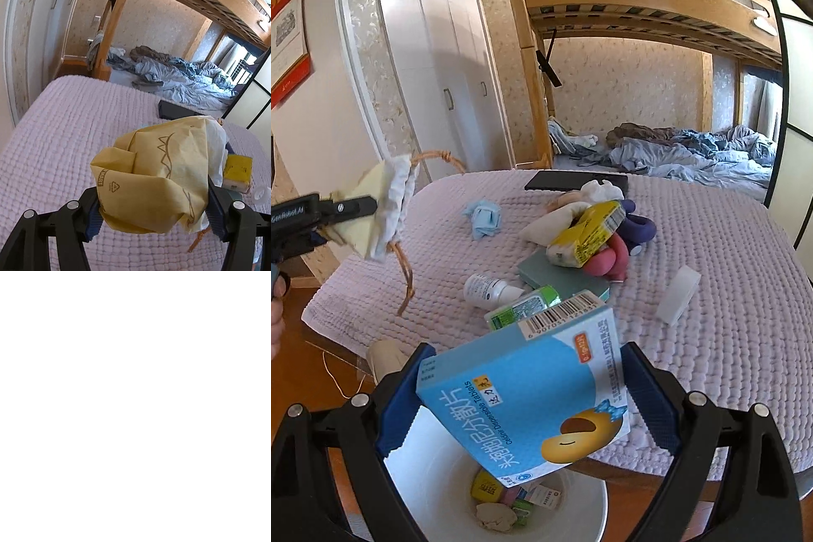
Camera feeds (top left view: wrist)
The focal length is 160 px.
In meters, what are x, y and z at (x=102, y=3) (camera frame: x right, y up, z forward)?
(-0.562, 1.938, 1.728)

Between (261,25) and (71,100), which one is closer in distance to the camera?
(71,100)

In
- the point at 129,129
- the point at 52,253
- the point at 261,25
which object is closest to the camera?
the point at 52,253

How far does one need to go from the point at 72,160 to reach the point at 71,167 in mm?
13

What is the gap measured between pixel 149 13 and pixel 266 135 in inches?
93.78

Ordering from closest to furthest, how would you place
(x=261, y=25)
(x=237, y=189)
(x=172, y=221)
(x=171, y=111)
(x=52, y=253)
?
(x=172, y=221)
(x=52, y=253)
(x=237, y=189)
(x=171, y=111)
(x=261, y=25)

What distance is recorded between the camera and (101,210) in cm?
8.7

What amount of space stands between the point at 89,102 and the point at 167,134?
0.897ft

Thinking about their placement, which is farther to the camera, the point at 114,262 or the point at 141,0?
the point at 141,0

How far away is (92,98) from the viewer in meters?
0.342

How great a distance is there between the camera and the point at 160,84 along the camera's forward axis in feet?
4.030

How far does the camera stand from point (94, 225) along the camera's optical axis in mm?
76

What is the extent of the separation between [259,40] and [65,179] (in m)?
2.476

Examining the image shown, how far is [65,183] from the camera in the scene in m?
0.197

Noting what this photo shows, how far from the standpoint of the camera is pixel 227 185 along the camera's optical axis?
23.7cm

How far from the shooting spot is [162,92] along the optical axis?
1256 millimetres

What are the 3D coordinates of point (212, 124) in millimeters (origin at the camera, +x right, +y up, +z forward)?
(55, 8, 106)

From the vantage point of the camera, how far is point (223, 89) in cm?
205.8

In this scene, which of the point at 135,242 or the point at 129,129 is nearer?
the point at 135,242

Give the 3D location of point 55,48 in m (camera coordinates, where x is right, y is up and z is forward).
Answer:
(-0.940, 0.975, 1.472)

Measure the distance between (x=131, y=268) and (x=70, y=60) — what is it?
2.745m

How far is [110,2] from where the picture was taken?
1591 millimetres

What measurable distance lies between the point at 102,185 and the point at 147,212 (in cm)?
3.0
